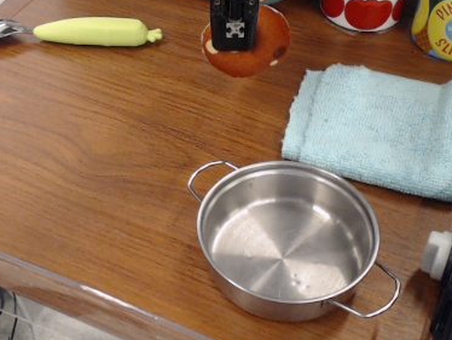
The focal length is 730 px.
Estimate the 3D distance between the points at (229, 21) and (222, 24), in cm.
4.0
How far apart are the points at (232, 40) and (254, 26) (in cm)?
2.2
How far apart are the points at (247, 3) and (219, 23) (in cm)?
2.2
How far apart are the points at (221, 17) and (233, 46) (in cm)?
3.0
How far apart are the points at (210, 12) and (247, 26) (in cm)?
2.8
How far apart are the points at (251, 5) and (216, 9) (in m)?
0.021
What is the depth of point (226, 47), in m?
0.462
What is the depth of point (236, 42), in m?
0.459
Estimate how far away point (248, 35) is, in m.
0.447
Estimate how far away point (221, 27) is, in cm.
45.1
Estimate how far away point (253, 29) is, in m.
0.442
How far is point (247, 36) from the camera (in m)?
0.454
